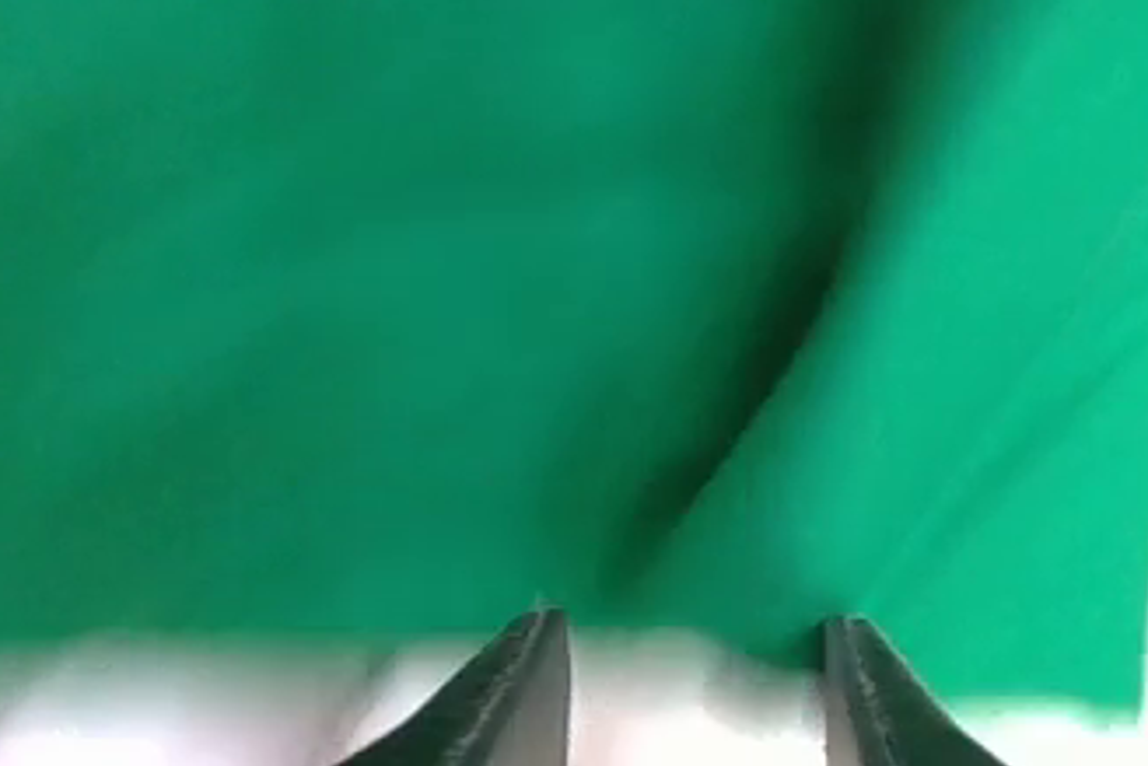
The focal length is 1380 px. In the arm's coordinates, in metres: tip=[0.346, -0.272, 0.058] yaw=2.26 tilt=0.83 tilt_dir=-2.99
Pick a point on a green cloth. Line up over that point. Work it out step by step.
Green cloth: at (313, 127)
Spot straight below the gripper: (582, 579)
Error right in the picture ≈ -0.032 m
Error up in the picture ≈ 0.056 m
Picture right, in the arm's axes = (cos(yaw), sin(yaw)) = (cos(2.26), sin(2.26)) = (-0.636, 0.772)
Picture up, in the arm's axes = (-sin(yaw), cos(yaw)) = (-0.772, -0.636)
Move = error right * picture right + error up * picture up = -0.032 * (-0.636, 0.772) + 0.056 * (-0.772, -0.636) = (-0.023, -0.060) m
New position = tip + move = (0.346, -0.272) + (-0.023, -0.060) = (0.323, -0.332) m
Distance to move = sqrt((-0.023)^2 + (-0.060)^2) = 0.064 m
Lined up already (within 0.02 m)? 0.064 >= 0.02, so no
